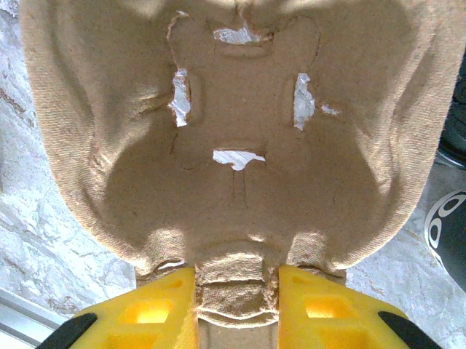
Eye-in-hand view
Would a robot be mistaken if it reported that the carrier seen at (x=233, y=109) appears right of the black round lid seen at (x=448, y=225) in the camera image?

Yes.

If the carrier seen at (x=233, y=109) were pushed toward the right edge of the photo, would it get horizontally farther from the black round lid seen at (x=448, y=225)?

No.

